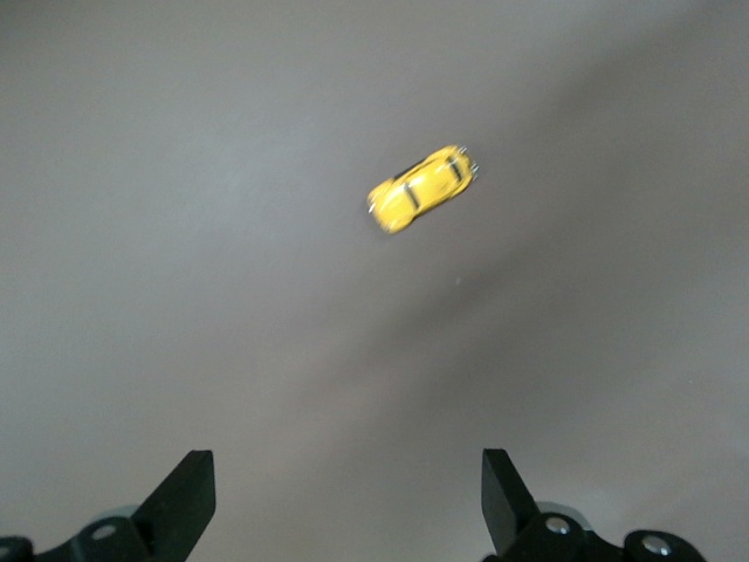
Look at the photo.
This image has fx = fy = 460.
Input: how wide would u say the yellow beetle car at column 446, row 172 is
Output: around 4.7 cm
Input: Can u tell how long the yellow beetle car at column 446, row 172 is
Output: around 11.6 cm
